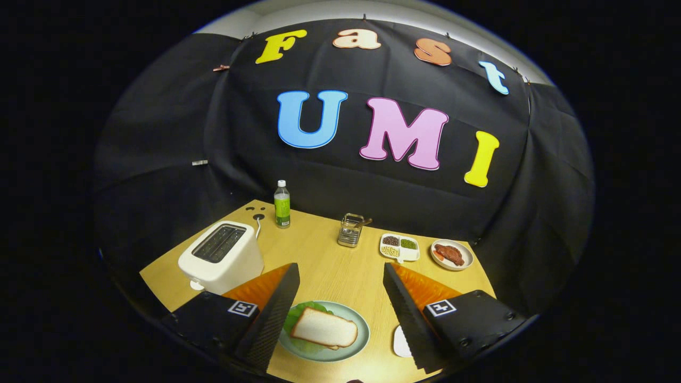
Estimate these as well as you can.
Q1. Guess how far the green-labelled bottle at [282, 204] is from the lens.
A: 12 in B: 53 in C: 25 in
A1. C

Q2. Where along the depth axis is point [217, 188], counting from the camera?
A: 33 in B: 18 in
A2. A

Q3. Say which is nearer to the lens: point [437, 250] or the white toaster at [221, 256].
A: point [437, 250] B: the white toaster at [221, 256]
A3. B

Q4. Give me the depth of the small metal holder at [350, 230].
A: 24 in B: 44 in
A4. A

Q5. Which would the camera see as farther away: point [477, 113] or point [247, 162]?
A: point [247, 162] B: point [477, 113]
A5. A

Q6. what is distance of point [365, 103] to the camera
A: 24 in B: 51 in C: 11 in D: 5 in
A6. A

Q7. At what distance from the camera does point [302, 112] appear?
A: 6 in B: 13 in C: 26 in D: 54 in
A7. C

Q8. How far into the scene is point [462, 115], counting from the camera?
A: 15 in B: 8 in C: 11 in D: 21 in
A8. D

